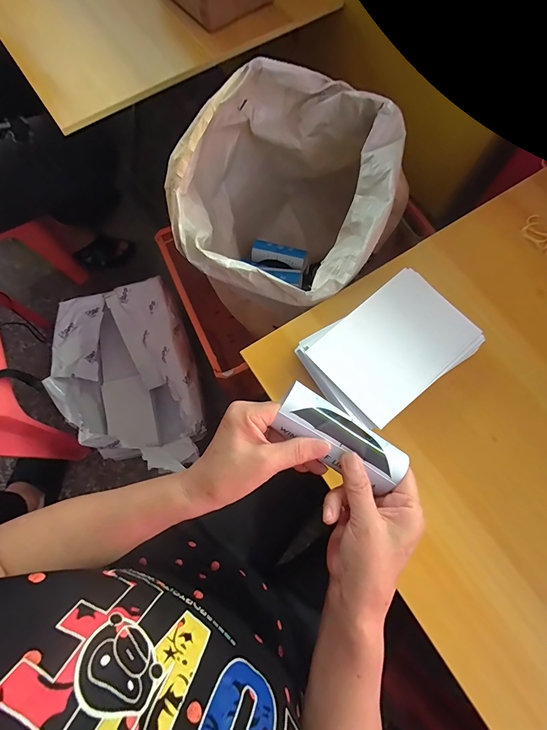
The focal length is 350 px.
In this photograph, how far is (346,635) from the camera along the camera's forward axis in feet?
0.87

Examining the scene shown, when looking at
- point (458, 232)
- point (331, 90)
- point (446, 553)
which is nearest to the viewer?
point (446, 553)

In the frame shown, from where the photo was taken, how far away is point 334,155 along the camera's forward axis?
64.7 centimetres

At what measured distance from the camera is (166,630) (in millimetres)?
238

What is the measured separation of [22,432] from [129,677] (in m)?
0.71

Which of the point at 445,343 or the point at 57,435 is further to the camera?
the point at 57,435

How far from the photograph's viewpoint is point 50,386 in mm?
814

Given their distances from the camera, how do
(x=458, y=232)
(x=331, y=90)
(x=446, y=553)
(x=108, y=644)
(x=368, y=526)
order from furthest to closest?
(x=331, y=90)
(x=458, y=232)
(x=446, y=553)
(x=368, y=526)
(x=108, y=644)

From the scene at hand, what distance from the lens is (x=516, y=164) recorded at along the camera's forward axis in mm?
590

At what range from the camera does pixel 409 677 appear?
64.7 cm

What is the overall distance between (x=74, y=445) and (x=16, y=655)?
760 millimetres

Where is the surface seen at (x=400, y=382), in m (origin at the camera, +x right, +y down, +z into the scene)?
(0.146, 0.021, 0.397)

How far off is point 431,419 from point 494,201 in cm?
35.9

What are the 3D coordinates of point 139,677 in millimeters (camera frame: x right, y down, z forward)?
(-78, 182, 201)

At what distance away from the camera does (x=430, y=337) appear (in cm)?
41.8

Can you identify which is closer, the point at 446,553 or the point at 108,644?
the point at 108,644

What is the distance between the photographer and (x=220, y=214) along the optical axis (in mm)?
696

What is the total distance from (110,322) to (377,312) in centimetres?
73.7

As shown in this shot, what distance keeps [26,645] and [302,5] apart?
43.64 inches

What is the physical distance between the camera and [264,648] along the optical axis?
300 millimetres

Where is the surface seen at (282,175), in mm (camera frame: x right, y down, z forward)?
(20, -422, 771)

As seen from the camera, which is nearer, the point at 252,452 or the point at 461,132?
the point at 252,452
